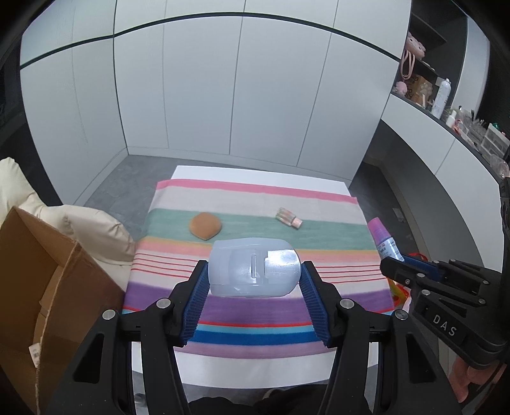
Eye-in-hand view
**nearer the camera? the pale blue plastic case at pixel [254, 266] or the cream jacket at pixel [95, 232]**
the pale blue plastic case

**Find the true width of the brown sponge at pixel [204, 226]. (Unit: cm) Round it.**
7 centimeters

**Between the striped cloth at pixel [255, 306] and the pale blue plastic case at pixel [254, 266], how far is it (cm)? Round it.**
24 centimeters

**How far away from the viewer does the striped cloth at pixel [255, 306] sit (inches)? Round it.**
12 inches

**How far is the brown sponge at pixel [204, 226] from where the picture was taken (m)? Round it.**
0.40 meters

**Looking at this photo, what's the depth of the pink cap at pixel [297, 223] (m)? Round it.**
0.43 meters

